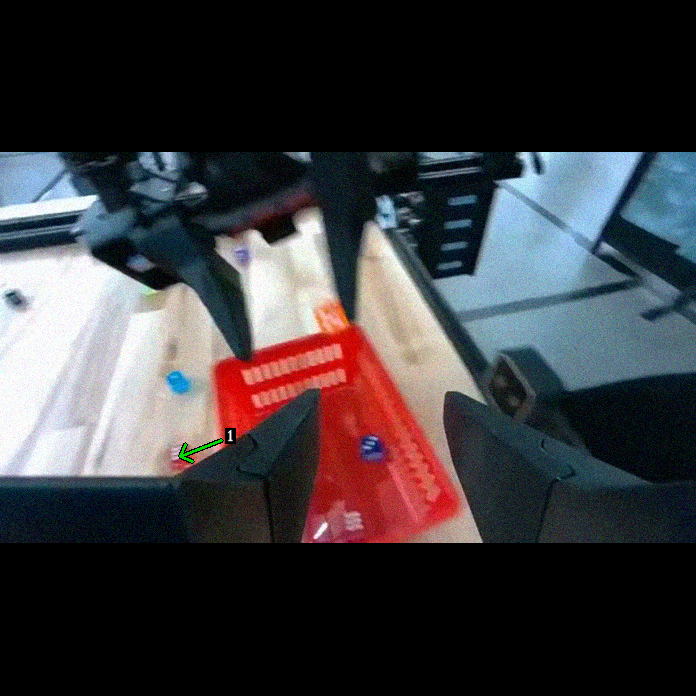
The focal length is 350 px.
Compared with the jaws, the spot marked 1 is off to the left.
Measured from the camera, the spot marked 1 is twenty-six centimetres away.
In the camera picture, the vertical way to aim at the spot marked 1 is down.
